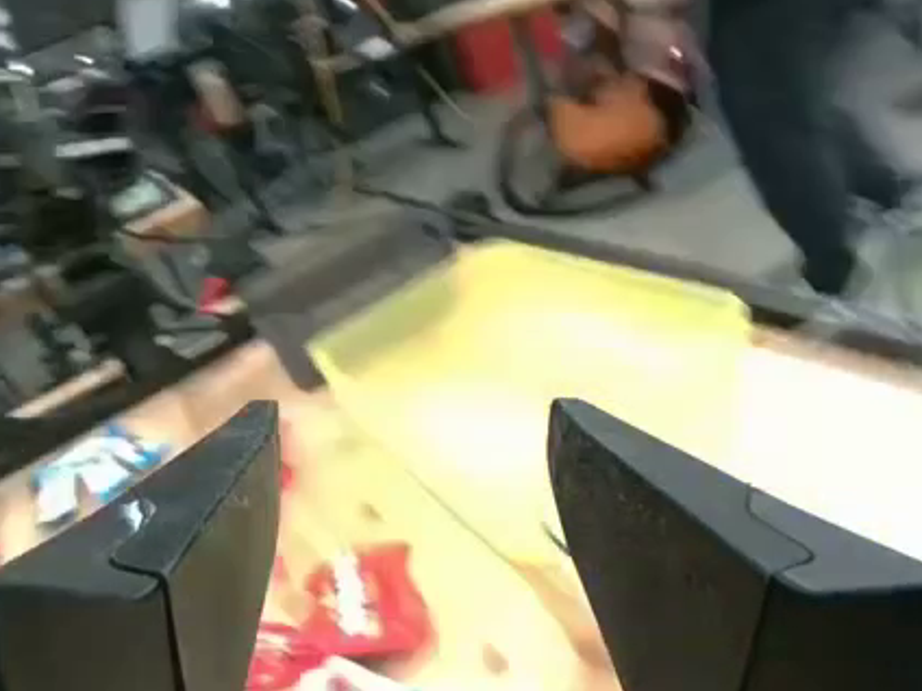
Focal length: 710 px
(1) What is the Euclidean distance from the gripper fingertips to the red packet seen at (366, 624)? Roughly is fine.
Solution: 0.28 m
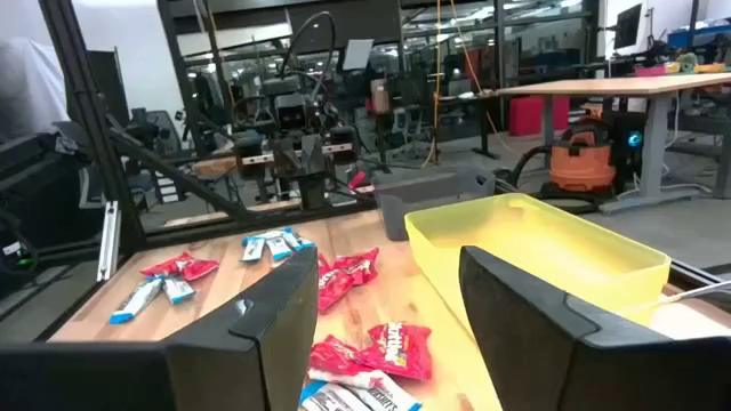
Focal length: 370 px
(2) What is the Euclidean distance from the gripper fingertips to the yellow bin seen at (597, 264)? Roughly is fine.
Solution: 0.41 m
